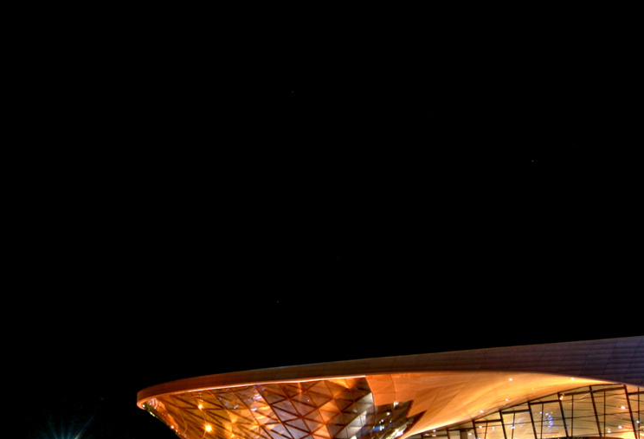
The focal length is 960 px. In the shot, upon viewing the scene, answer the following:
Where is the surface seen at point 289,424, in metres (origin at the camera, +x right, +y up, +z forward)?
(-1.62, -10.20, 47.78)

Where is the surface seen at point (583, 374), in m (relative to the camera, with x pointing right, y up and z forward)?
(10.82, -6.54, 42.26)

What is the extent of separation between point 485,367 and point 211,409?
549 inches

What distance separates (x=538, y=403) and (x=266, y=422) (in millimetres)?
17234

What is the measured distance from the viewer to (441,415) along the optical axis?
5052 centimetres

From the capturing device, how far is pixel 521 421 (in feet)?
190

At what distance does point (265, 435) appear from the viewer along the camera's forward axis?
160 ft

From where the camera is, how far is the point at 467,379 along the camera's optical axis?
140ft

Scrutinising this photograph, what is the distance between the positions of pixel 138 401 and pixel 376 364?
1369 centimetres

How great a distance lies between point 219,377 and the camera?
144 feet

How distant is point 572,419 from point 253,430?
1852 centimetres

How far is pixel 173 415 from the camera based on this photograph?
4894 centimetres

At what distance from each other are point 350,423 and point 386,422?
5.66ft

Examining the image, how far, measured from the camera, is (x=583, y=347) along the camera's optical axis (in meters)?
42.4

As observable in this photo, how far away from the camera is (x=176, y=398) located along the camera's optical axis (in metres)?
46.7

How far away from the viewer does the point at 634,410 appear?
53.8 meters

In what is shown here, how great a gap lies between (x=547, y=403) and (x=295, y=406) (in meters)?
17.1

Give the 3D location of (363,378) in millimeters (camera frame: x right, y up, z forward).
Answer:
(1772, -7078, 43209)

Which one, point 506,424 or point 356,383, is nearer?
point 356,383
